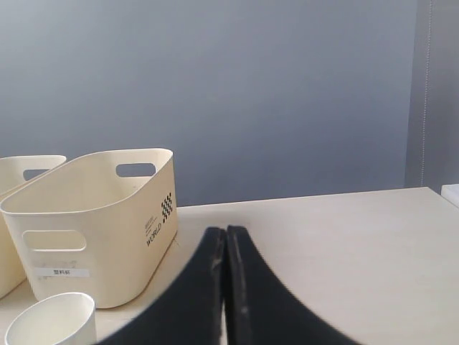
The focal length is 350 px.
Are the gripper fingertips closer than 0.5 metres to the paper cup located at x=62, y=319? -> yes
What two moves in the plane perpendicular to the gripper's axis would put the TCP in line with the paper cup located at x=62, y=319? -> 0.162 metres to the left, then 0.201 metres down
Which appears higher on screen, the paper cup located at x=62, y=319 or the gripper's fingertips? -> the gripper's fingertips
